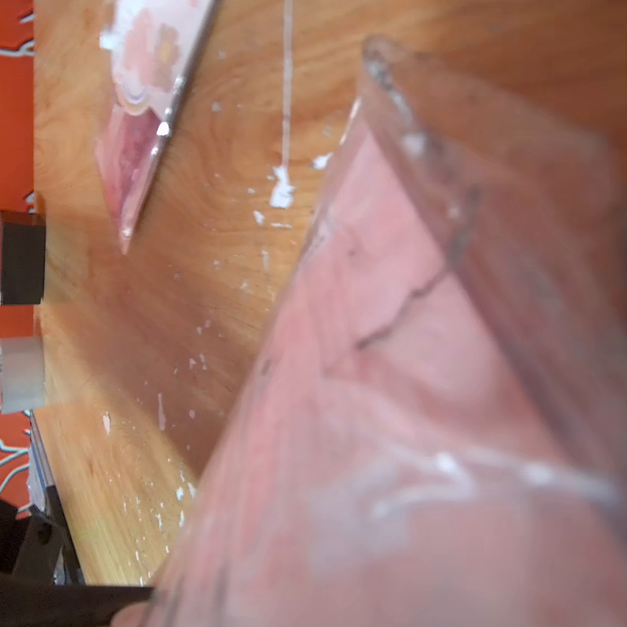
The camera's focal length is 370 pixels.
required vertical fingertip shift to the pink pouch near 152,38, wrist frame (metres): up: 0.110
the pink pouch near 152,38 L/R of the jaws: left
jaw tips to the pink pouch near 152,38 forward along the gripper's pointing direction (metres): 0.140
